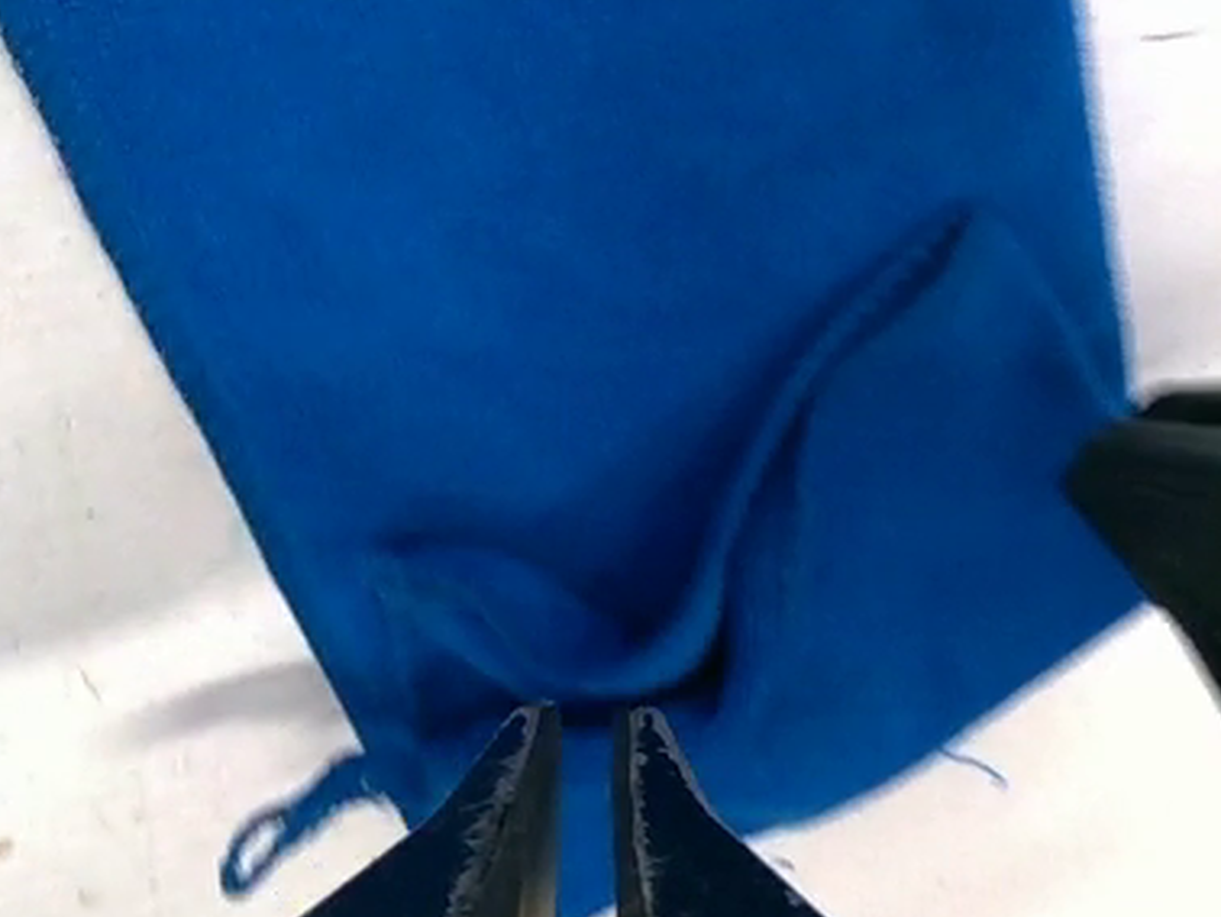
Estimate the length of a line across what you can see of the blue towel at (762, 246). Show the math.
Actual size ≈ 15.0 cm
Edges: (154, 333), (1097, 199)
Apparent size = √((1097 − 154)² + (333 − 199)²) = 952 px
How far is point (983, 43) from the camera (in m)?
0.193
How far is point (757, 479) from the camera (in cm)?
20.4
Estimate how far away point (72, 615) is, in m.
0.179
